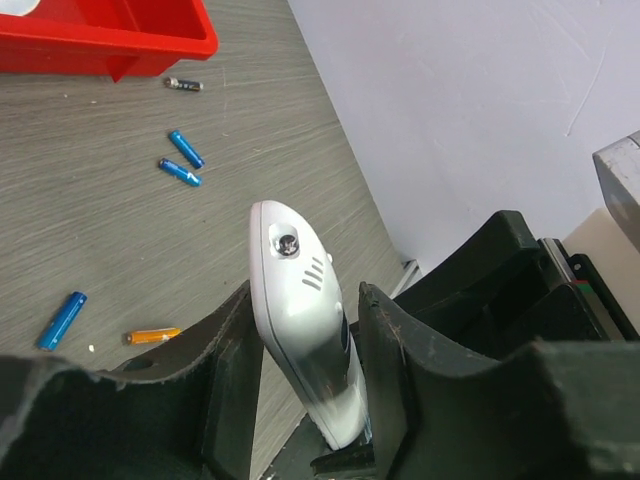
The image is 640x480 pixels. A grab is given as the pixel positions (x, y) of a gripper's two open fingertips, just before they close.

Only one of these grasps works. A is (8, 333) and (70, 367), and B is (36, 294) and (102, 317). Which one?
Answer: B

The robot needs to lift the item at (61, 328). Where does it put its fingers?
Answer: [[40, 291], [95, 325]]

